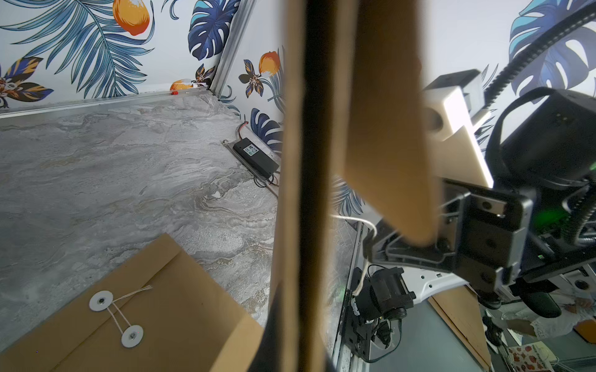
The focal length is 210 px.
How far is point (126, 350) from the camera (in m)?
0.27
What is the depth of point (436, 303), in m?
0.72
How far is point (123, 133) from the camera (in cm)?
46.2
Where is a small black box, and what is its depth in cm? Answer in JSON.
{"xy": [245, 148], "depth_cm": 63.8}
